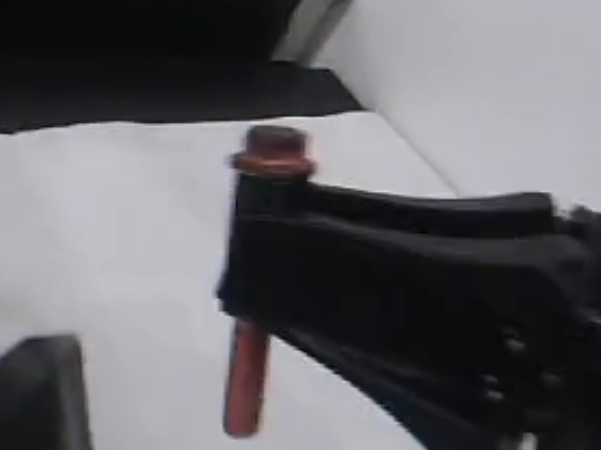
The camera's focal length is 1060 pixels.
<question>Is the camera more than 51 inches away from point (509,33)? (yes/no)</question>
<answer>No</answer>
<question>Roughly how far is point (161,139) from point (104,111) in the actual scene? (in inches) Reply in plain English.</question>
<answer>Somewhere around 1.6 inches.</answer>
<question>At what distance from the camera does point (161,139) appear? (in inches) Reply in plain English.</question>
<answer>Estimated at 27.3 inches.</answer>
